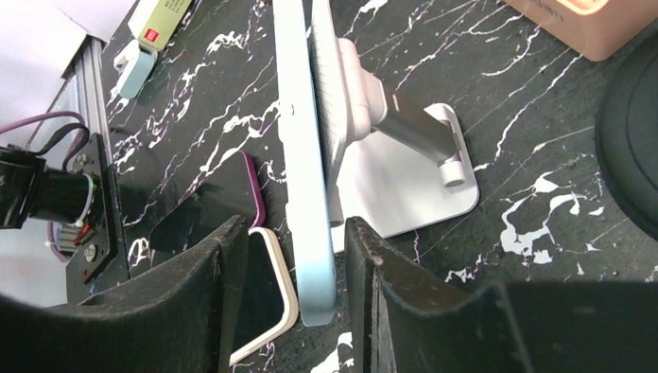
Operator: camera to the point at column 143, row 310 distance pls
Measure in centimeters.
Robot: 6.2 cm
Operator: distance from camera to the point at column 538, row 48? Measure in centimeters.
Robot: 21.5 cm
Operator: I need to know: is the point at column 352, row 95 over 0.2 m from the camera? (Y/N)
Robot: N
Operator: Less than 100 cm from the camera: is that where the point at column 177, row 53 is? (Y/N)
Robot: Y
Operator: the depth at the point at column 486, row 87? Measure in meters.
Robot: 0.228 m
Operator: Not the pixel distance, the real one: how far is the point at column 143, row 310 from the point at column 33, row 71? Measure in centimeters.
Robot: 79.4 cm
